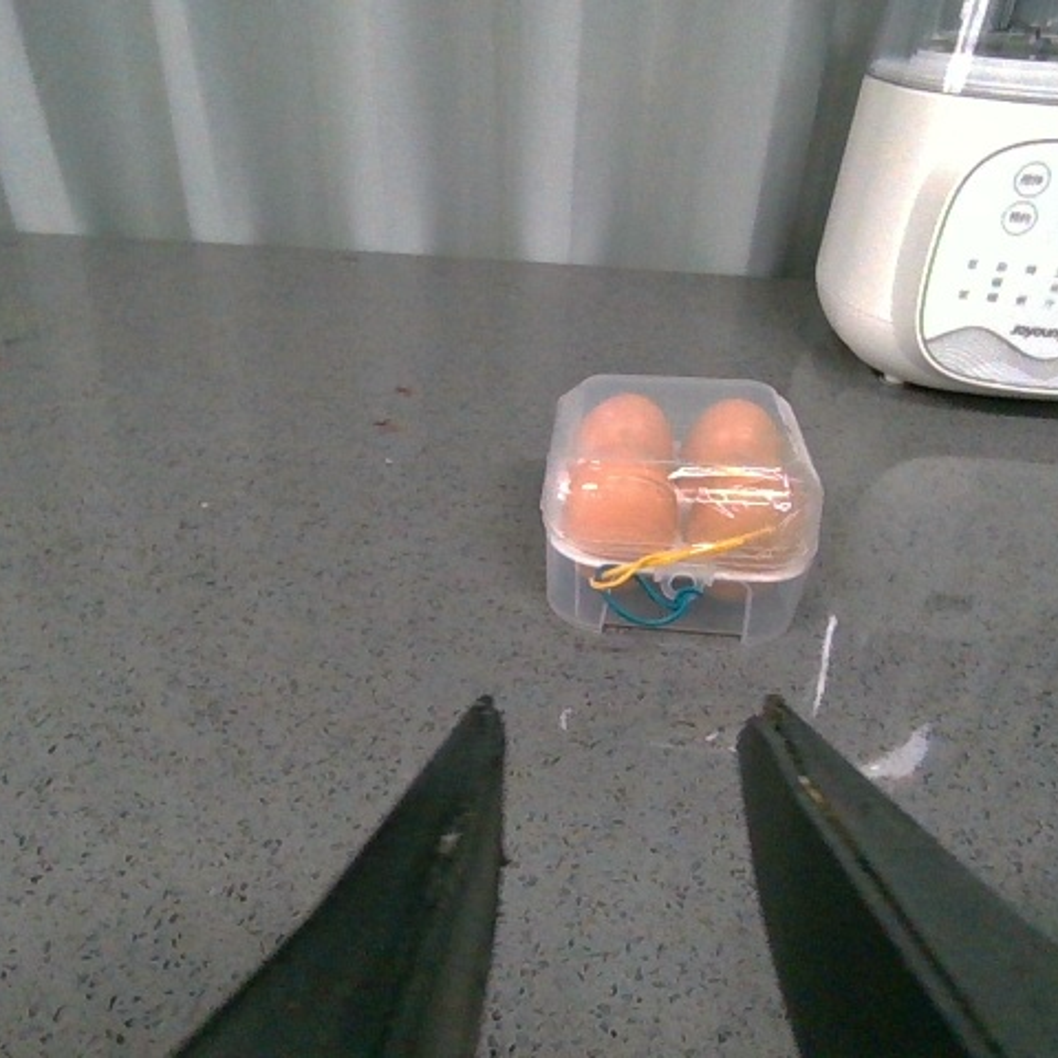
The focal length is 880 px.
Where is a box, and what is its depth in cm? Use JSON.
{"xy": [684, 497], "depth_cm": 31.3}
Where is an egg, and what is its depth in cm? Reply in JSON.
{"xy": [624, 428], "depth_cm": 34.6}
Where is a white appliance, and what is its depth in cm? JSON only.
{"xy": [1032, 232], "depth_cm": 45.1}
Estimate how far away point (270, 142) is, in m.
0.714
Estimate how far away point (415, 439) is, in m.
0.454
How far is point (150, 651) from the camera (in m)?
0.307
